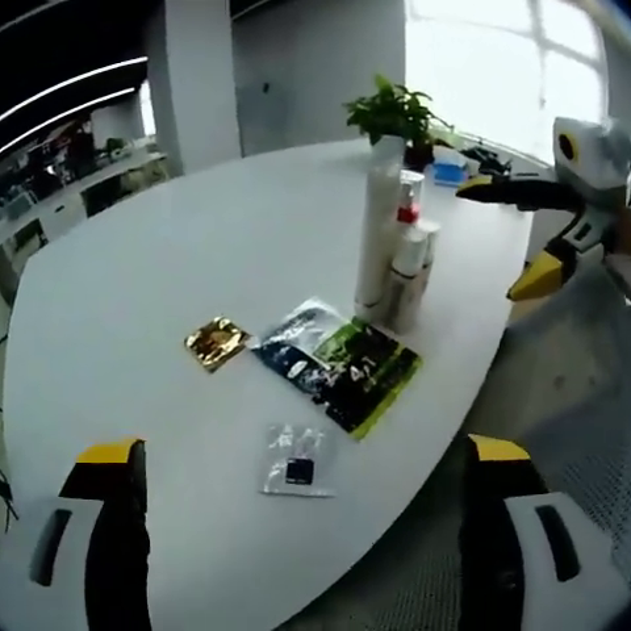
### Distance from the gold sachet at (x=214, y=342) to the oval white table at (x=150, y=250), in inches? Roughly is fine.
13 in

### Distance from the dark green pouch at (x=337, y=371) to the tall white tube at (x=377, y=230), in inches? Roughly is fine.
6 in

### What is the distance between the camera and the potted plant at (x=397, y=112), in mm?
770 mm

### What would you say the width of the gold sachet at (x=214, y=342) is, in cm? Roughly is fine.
6 cm

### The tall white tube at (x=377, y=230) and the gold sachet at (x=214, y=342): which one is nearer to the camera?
the tall white tube

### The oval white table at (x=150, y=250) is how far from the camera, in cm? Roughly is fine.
50 cm

